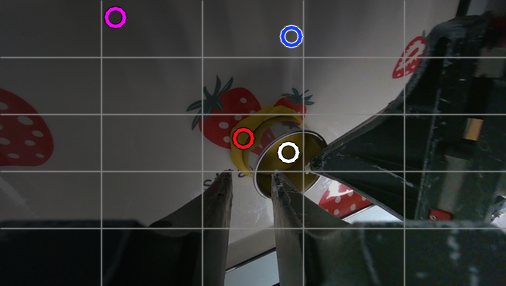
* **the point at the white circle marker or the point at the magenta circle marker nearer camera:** point at the magenta circle marker
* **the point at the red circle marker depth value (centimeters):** 18.8
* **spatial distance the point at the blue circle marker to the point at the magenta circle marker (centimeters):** 10.5
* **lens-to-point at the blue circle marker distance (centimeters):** 17.2
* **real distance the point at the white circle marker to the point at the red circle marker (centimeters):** 4.0
